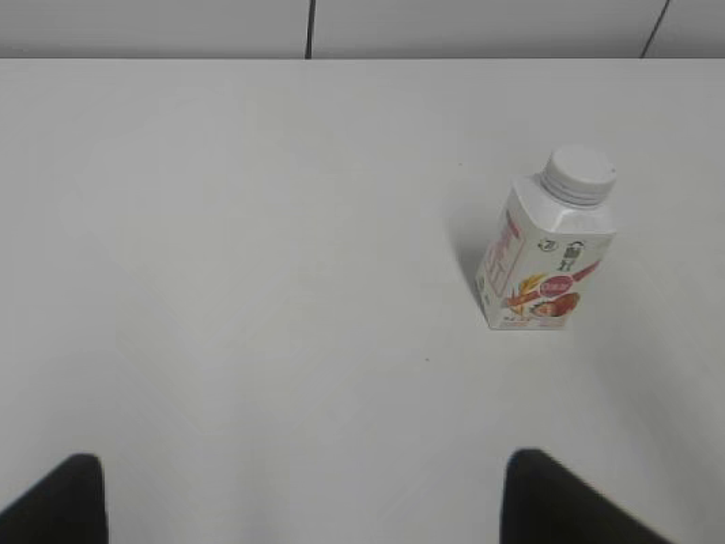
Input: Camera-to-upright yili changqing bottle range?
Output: From the viewpoint of this photo, the upright yili changqing bottle is 0.363 m away.
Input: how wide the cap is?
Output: Width-wise, the cap comes in at 0.033 m.
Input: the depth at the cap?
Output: The cap is at a depth of 0.340 m.
